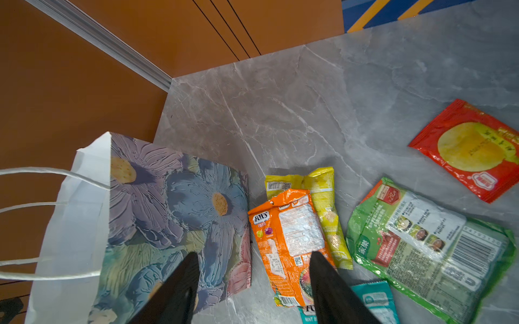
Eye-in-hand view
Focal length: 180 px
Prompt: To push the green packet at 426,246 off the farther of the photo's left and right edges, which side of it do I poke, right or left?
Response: right

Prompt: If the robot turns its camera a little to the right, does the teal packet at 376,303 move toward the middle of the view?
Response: yes

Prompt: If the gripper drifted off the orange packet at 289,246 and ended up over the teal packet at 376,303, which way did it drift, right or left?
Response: right

